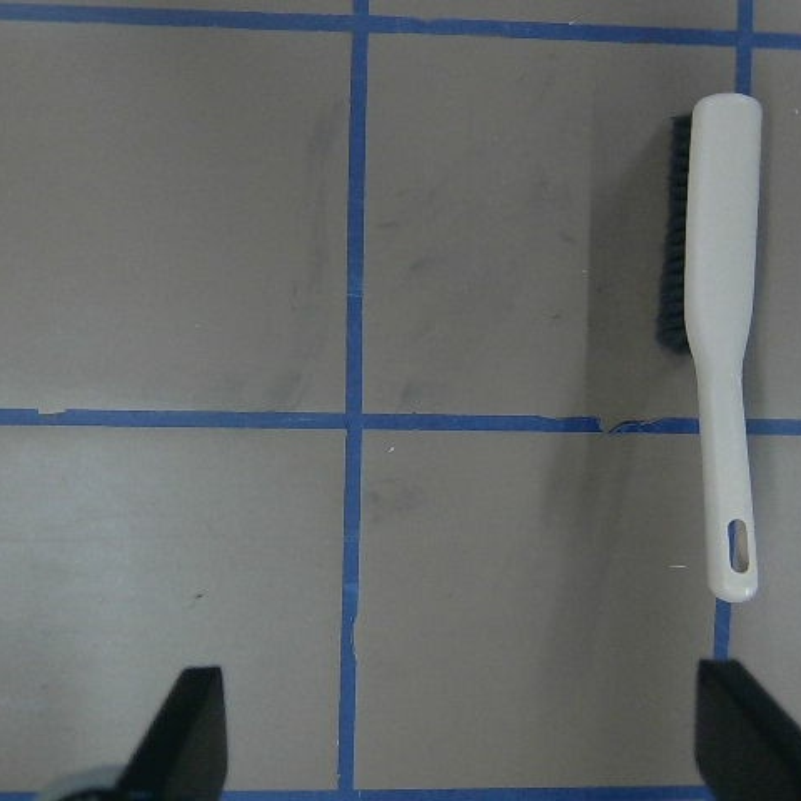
1. What's the planar correction from the current tool axis to the white brush handle seen at (726, 120) in centimeters? Just the number. Positive means right and up.
[16.8, 18.7]
2. What advance is still needed to bring the fingertips level with the white brush handle seen at (726, 120) in centimeters? Just the number.
28.3
